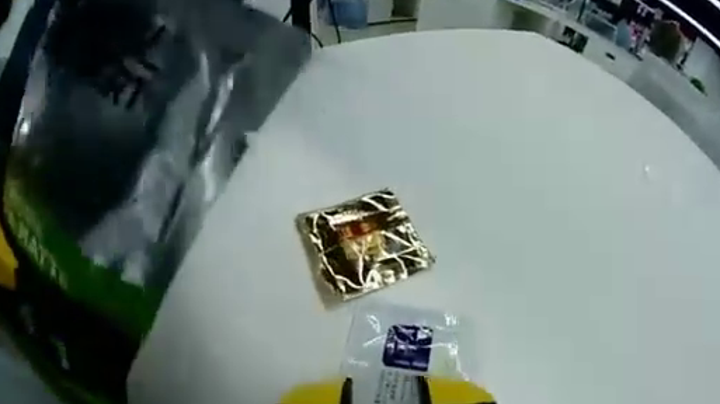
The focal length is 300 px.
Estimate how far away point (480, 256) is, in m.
0.168
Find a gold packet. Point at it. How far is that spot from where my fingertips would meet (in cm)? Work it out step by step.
Where the fingertips would meet: pixel (412, 366), depth ~ 12.8 cm
Gold packet: pixel (364, 240), depth ~ 16.7 cm
Ahead = object depth - fingertip depth = 16.7 - 12.8 = 3.9 cm
Right of the fingertips ~ -2.4 cm
Down from the fingertips ~ -5.8 cm
Straight-line distance = sqrt(ahead**2 + right**2 + down**2) = sqrt(3.9**2 + (-2.4)**2 + (-5.8)**2) = 7.4 cm
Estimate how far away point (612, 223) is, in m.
0.196
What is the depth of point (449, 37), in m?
0.435
